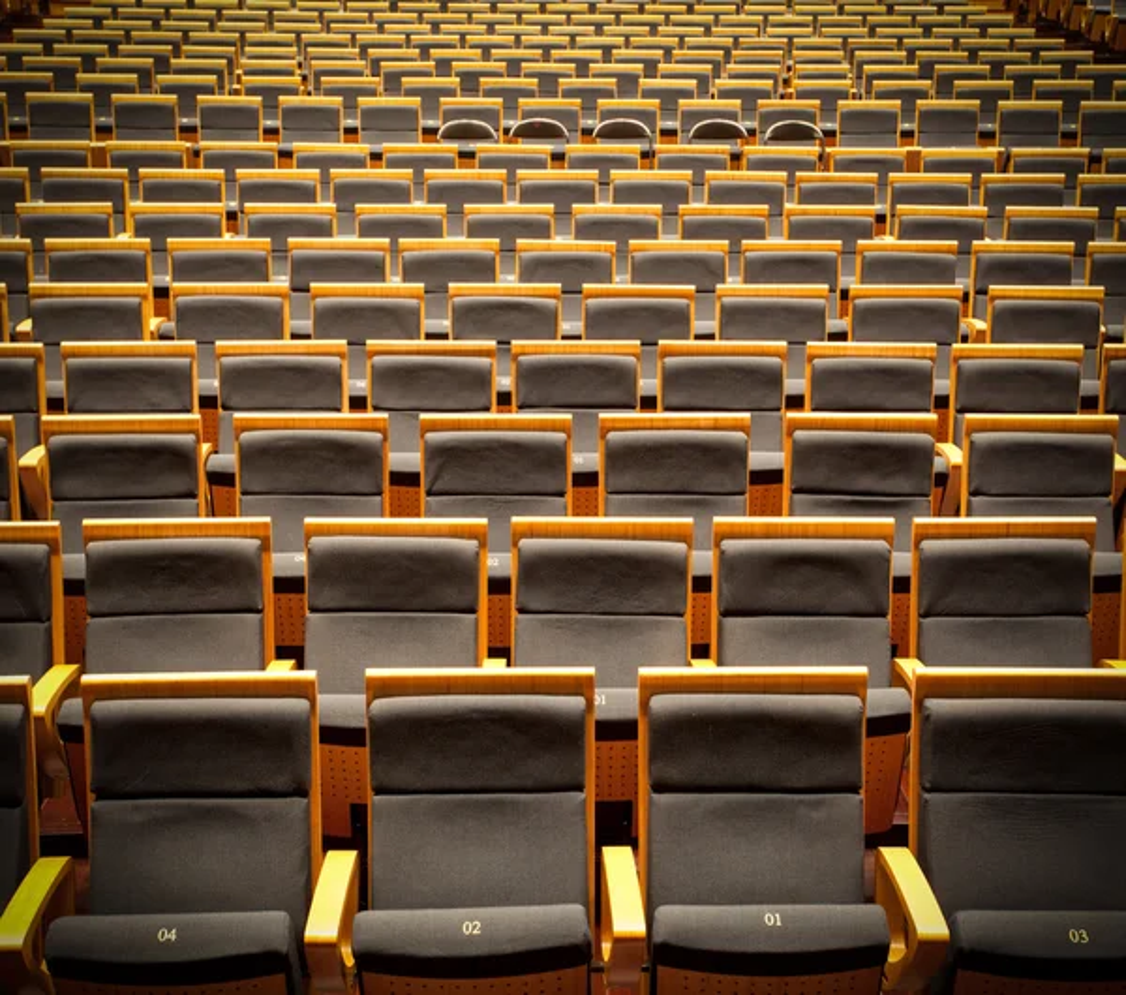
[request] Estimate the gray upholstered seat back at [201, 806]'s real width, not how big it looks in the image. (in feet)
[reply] About 1.5 ft
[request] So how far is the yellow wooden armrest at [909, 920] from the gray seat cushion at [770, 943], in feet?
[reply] About 1.0 ft
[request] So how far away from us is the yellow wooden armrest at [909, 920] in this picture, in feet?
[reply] About 12.9 ft
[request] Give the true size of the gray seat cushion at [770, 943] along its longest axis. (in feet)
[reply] About 1.5 ft
